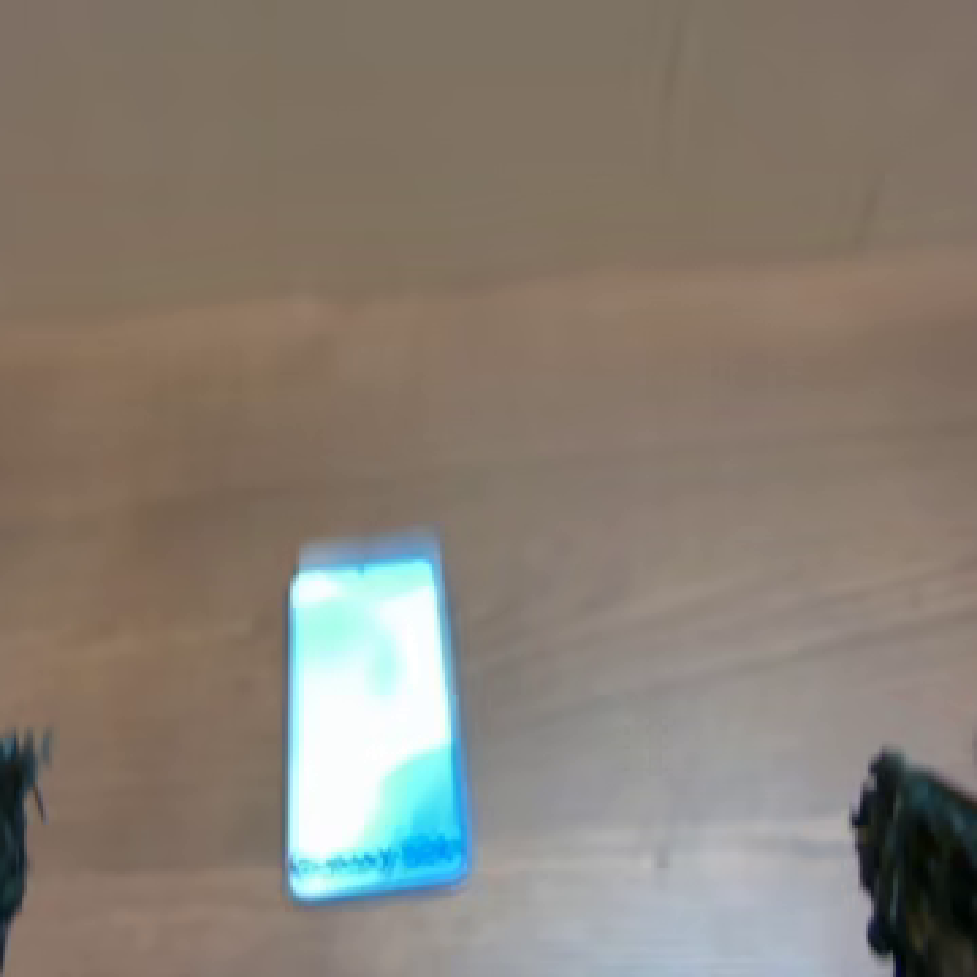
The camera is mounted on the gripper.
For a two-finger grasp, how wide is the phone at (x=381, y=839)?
75 mm
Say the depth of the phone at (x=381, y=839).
361 mm
